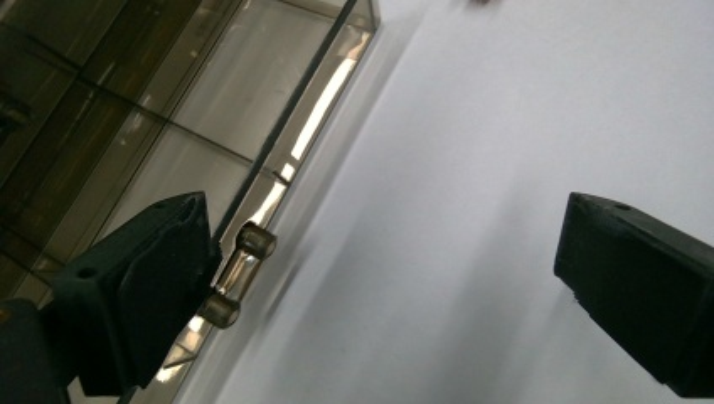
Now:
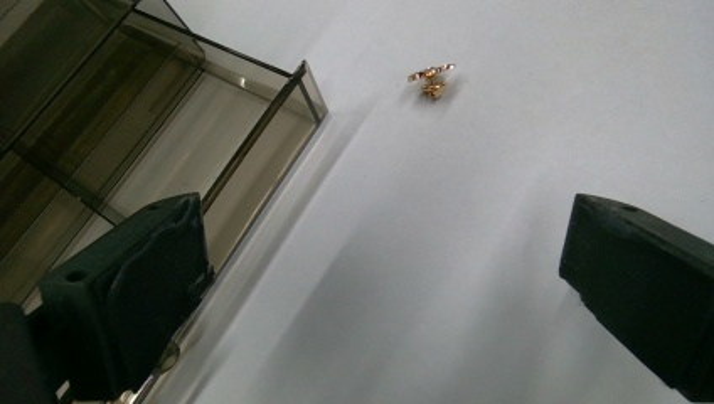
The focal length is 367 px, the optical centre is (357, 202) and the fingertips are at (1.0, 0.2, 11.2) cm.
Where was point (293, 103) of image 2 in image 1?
[352, 18]
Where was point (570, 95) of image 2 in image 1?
out of view
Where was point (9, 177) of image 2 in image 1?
[65, 97]
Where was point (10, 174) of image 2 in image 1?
[66, 94]
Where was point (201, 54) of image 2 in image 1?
out of view
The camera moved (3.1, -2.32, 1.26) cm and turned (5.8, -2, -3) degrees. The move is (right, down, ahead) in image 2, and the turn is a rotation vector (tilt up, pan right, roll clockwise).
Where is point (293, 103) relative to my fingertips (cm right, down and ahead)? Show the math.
Same point in image 1: (352, 18)
Lens distortion: small
With the camera's turn undone = (352, 18) rotated by (-5.8, 2, 3) degrees = (373, 63)
Shift in x = 373 - 293 = 80 px
Pixels from centre = 373 - 357 = 16 px
Depth = (focal length * move right - pixels from centre * move ahead) / shift = (367 * 3.1 - 16 * 1.26) / 80 = (1137.7 - 20.16) / 80 = 1117.54 / 80 = 14.0 cm
Right of the camera = (x - centre x) * depth / focal length = (293 - 357) * 14.0 / 367 = -2.4 cm
Down from the camera = (y - centre y) * depth / focal length = (103 - 202) * 14.0 / 367 = -3.8 cm
Offset = (right, down, depth) - fingertips = (-2.4, -3.8, 14.0) - (1.0, 0.2, 11.2) = (-3.4, -4.0, 2.8) cm
Is that point where the fingertips would close? no
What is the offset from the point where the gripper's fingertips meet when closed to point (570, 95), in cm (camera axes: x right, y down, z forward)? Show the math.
Same point in image 1: out of view, so can't triangulate
Estimated depth ≈ 13.1 cm
Right of the camera = (x - centre x) * depth / focal length = (570 - 357) * 13.1 / 367 = 7.6 cm
Down from the camera = (y - centre y) * depth / focal length = (95 - 202) * 13.1 / 367 = -3.8 cm
Offset = (right, down, depth) - fingertips = (7.6, -3.8, 13.1) - (1.0, 0.2, 11.2) = (6.6, -4.0, 1.9) cm
Is that point where the fingertips would close? no
